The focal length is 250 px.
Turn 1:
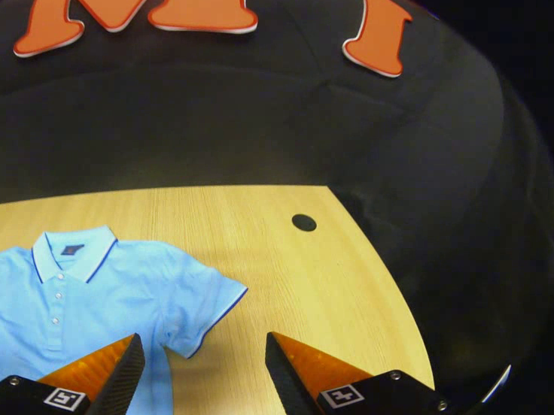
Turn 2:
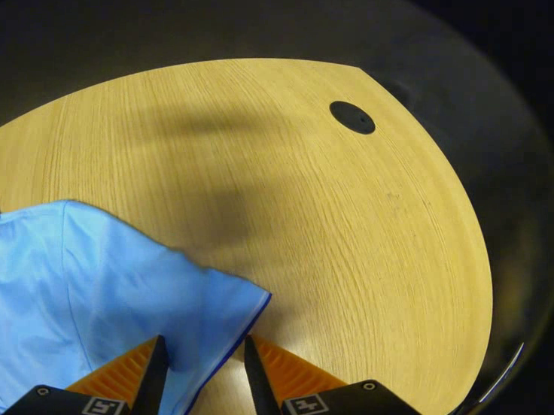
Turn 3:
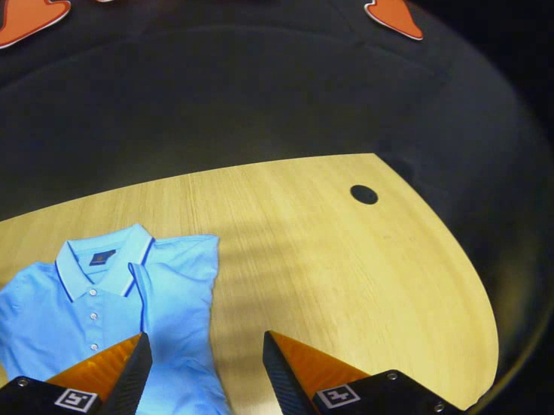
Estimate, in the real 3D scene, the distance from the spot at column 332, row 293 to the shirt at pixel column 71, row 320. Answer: 32.5 cm
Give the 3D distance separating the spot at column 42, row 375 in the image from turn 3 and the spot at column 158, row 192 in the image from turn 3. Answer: 38.0 cm
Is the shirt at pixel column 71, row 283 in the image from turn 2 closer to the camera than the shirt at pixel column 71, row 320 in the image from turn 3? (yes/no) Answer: Yes
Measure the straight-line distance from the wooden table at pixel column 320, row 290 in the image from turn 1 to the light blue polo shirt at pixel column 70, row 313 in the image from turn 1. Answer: 36.7 cm
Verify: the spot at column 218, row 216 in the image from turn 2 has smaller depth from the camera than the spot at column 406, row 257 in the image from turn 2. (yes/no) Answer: Yes
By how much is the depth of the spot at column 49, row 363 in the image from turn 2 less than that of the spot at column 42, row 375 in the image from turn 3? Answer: 4.2 cm
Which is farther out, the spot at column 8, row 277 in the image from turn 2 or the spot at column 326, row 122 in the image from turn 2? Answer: The spot at column 326, row 122 in the image from turn 2
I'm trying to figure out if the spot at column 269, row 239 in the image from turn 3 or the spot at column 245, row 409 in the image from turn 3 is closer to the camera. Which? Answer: The spot at column 245, row 409 in the image from turn 3
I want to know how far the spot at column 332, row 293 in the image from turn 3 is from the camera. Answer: 26.6 cm
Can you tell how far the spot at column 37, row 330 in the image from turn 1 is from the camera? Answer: 15.2 cm
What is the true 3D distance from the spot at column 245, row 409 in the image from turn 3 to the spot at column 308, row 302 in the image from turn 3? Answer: 14.9 cm
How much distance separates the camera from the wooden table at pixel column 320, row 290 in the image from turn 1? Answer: 35.2 cm
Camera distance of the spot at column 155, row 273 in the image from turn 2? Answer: 12.0 cm
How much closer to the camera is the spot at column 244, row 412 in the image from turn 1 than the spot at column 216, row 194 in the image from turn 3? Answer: 20.6 cm
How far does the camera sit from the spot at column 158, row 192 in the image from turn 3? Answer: 37.8 cm
